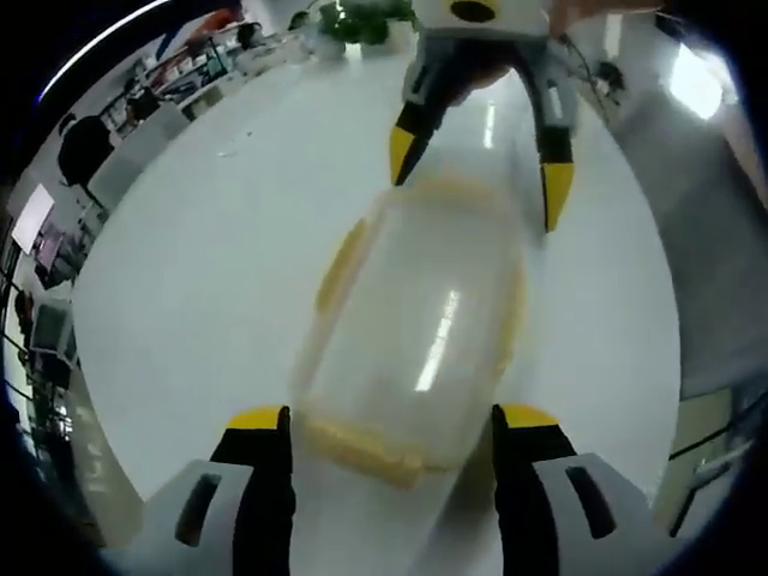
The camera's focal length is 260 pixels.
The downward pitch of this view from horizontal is 62°.
